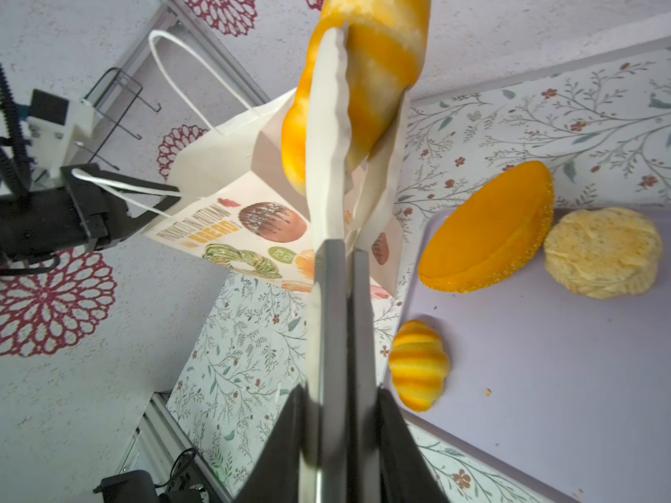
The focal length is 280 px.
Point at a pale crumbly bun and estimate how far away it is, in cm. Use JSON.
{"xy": [602, 252], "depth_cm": 25.2}
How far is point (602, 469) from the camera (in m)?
0.232
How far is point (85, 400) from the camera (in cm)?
56.9
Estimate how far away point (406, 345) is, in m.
0.324
